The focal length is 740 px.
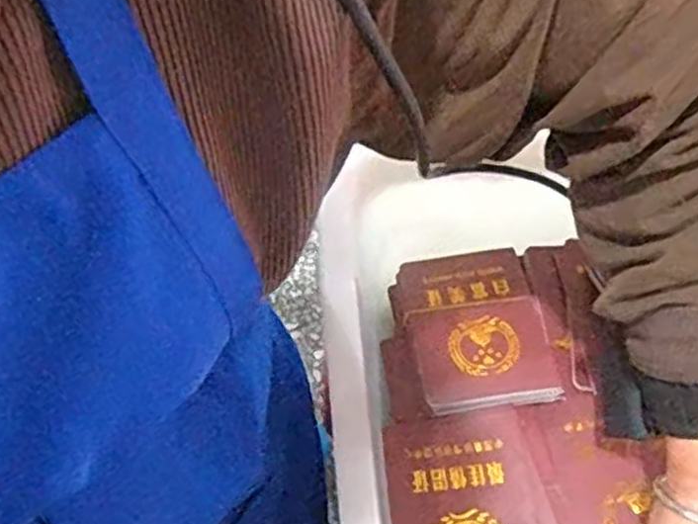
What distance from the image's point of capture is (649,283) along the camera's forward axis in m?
0.32

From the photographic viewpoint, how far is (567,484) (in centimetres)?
43.6

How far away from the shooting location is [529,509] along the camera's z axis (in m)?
0.43

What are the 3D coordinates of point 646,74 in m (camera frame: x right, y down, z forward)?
(0.106, -0.066, 0.266)

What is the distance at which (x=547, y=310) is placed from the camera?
509 millimetres

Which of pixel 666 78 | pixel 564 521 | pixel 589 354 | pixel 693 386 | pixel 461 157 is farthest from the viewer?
pixel 589 354

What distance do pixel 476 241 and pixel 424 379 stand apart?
0.11 metres

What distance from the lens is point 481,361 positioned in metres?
0.48

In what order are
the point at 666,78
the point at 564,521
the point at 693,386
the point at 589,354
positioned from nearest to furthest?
1. the point at 666,78
2. the point at 693,386
3. the point at 564,521
4. the point at 589,354

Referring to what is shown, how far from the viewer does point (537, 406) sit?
1.520 ft

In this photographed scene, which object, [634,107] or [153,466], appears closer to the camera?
[634,107]

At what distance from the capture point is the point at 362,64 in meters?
0.24

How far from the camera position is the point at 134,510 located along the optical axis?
1.021 feet

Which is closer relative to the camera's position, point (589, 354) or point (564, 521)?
point (564, 521)

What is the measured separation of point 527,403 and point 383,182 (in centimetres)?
16.7

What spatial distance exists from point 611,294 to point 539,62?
12.7cm

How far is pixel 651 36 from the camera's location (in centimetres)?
26.3

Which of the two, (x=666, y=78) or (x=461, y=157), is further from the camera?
(x=461, y=157)

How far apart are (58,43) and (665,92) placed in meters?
0.20

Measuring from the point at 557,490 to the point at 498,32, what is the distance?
0.29 m

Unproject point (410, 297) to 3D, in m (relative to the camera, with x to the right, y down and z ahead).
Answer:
(0.043, 0.025, 0.519)

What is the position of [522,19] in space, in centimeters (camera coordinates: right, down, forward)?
(5.7, -7.9, 24.8)

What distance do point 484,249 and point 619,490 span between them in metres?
0.19
